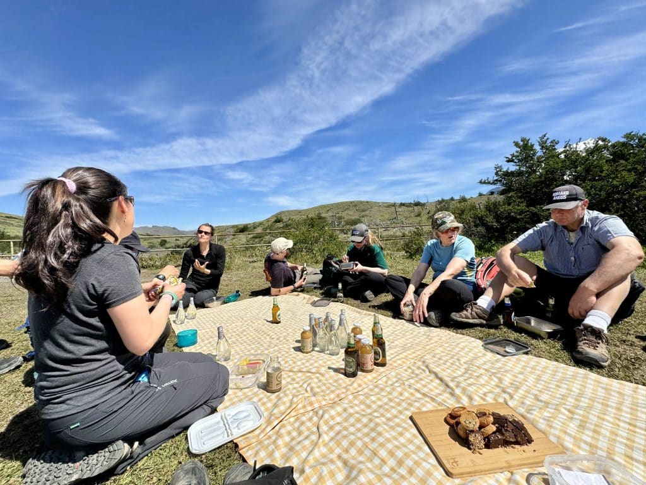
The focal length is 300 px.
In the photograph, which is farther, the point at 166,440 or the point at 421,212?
the point at 421,212

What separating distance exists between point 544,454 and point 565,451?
172 millimetres

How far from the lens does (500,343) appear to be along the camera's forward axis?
338 centimetres

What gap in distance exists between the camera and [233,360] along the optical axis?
10.9 feet

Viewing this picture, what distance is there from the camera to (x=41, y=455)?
1789 millimetres

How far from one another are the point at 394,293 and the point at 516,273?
1.74 meters

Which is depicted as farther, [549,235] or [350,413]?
[549,235]

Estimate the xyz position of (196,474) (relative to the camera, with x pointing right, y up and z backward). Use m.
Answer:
(-0.75, -1.38, -1.78)

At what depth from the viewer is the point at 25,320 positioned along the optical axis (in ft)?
17.5

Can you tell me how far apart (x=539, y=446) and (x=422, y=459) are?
28.6 inches

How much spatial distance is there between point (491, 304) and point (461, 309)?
1.24 feet

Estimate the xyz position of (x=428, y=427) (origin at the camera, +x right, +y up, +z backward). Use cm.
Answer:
(71, -124, -201)

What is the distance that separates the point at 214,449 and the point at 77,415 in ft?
2.78

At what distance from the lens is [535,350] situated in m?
3.28

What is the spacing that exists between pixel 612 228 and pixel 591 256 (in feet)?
1.29

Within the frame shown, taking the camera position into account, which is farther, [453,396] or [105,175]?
[453,396]

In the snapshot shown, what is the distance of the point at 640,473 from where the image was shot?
1645 mm

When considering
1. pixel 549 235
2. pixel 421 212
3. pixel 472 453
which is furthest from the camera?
pixel 421 212

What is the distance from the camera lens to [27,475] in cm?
170

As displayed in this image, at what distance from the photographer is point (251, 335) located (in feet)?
13.1

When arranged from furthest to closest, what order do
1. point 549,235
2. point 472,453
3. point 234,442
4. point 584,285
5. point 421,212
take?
1. point 421,212
2. point 549,235
3. point 584,285
4. point 234,442
5. point 472,453

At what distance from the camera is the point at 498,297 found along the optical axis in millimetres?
4000

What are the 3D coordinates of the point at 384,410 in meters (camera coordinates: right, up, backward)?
(0.47, -1.28, -2.29)
